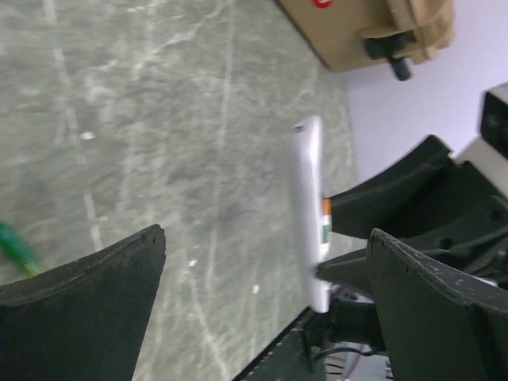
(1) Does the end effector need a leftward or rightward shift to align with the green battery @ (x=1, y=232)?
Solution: left
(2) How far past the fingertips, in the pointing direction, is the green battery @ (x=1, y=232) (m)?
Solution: about 0.021 m
